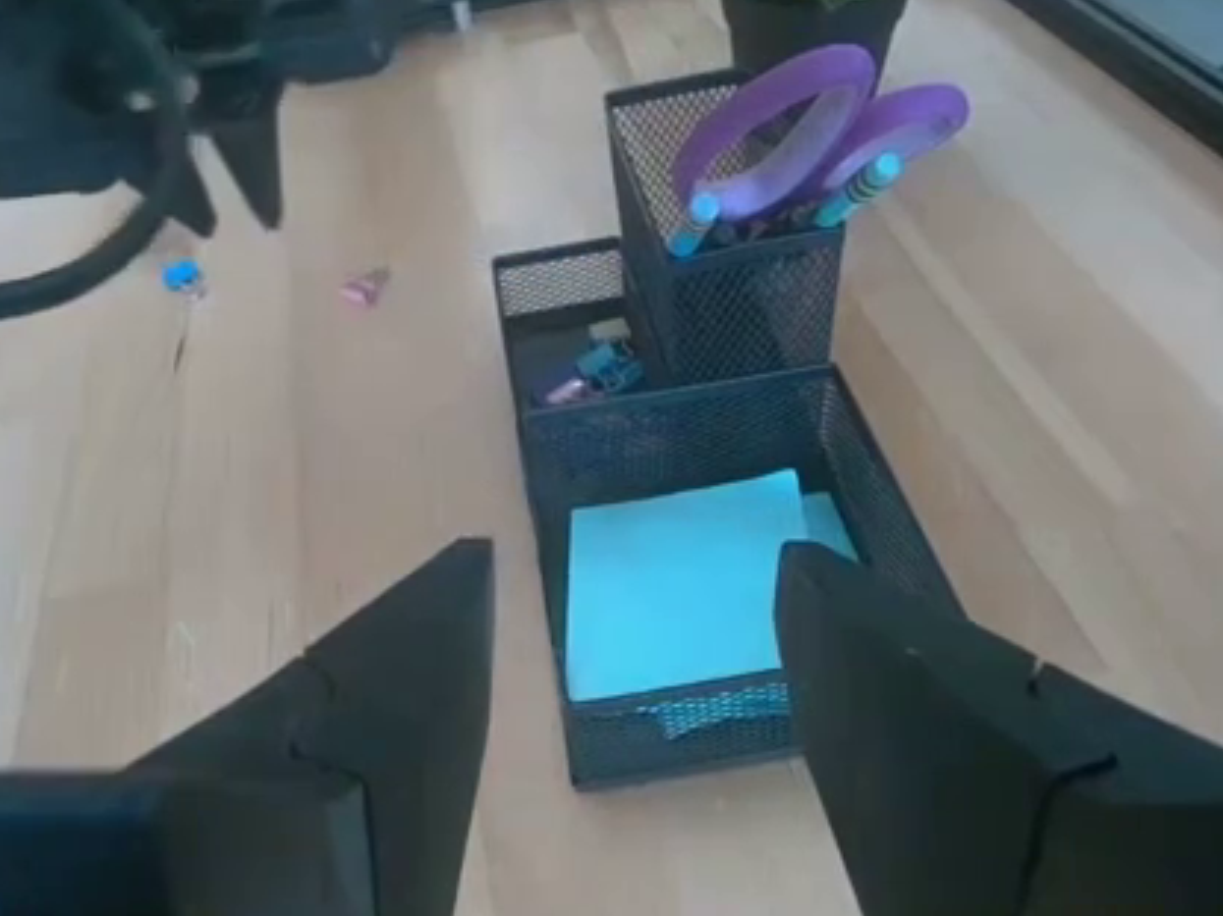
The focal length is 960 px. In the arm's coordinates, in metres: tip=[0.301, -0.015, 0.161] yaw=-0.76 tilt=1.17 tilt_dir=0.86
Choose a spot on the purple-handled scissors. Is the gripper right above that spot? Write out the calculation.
Purple-handled scissors: at (814, 131)
Going straight down, the gripper lands: below the image
Error right in the image ~ 0.048 m
Error up in the image ~ 0.144 m
Image right, in the arm's axes = (cos(yaw), sin(yaw)) = (cos(-0.76), sin(-0.76)) = (0.725, -0.689)
Image up, in the arm's axes = (-sin(yaw), cos(yaw)) = (0.689, 0.725)
Move = error right * image right + error up * image up = 0.048 * (0.725, -0.689) + 0.144 * (0.689, 0.725) = (0.134, 0.071) m
Goal = tip + move = (0.301, -0.015) + (0.134, 0.071) = (0.435, 0.056) m
Length of the move = sqrt(0.134**2 + 0.071**2) = 0.152 m
Lined up (within 0.02 m)? 0.152 >= 0.02, so no
